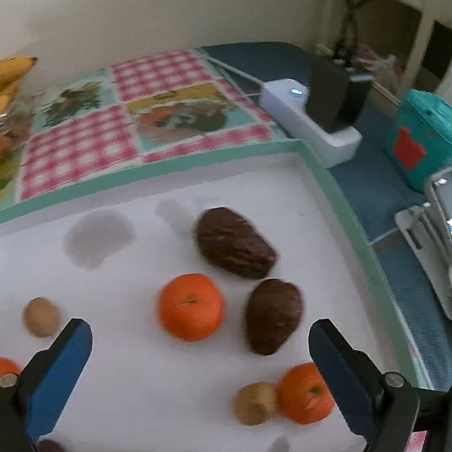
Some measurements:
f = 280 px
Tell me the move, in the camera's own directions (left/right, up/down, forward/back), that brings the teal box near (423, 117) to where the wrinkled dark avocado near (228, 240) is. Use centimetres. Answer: left: 18.8 centimetres; down: 11.4 centimetres; back: 1.0 centimetres
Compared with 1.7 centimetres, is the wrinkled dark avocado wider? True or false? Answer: true
